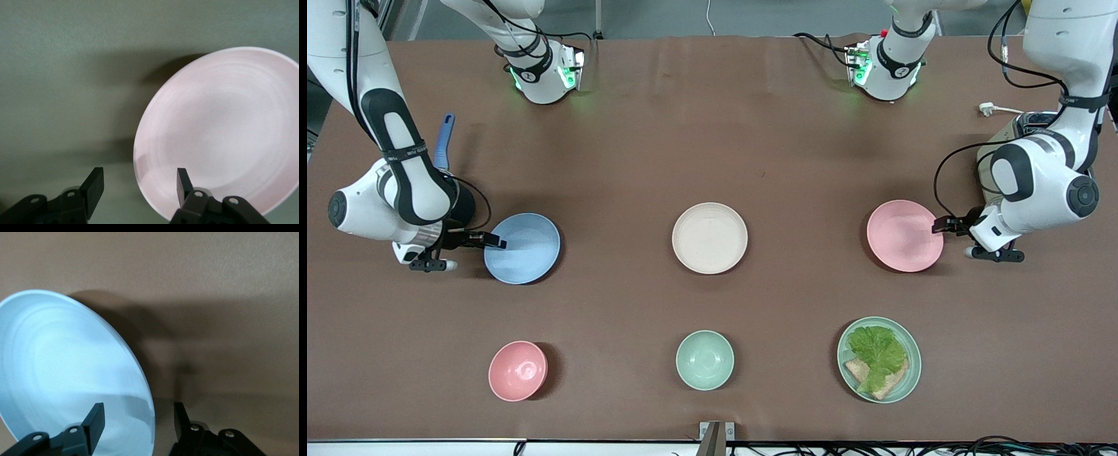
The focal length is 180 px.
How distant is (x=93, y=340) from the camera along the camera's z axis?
16.6 centimetres

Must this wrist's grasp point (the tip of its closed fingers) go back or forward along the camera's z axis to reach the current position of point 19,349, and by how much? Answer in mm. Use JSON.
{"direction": "forward", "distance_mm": 32}

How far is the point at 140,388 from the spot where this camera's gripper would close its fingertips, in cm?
2.1

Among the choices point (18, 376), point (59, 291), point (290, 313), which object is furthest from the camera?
point (18, 376)

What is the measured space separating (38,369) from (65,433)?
0.399 feet

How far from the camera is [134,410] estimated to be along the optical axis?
0.169 m

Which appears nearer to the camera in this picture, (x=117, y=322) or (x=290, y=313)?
(x=290, y=313)

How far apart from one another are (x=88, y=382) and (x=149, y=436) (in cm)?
8.0

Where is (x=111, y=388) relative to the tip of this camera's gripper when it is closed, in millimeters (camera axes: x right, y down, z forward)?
(-28, -17, 11)

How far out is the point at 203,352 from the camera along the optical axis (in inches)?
5.46

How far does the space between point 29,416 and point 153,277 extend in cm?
21.8

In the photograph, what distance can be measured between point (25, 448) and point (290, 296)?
6.87 inches

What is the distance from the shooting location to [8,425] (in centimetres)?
20.9

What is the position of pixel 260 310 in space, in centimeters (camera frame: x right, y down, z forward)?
(7.2, -2.2, 11.8)

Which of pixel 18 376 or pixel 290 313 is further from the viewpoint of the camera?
pixel 18 376

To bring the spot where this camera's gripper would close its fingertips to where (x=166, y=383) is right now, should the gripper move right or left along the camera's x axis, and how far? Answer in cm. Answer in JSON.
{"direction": "right", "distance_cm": 2.5}

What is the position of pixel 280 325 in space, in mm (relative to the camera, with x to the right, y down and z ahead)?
(84, -12, 116)

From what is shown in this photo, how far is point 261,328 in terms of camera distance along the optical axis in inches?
4.73

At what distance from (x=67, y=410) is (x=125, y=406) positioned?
0.078 m

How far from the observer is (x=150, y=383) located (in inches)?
6.37

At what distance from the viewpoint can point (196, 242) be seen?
120mm

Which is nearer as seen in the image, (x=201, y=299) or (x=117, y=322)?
(x=201, y=299)

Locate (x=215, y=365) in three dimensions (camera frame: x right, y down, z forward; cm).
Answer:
(4.9, 1.6, 13.8)

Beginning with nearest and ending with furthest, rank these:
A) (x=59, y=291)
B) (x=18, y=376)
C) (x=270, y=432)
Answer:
1. (x=270, y=432)
2. (x=59, y=291)
3. (x=18, y=376)

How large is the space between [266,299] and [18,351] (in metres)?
0.237

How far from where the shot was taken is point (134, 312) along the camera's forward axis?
0.489ft

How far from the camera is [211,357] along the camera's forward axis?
0.138 metres
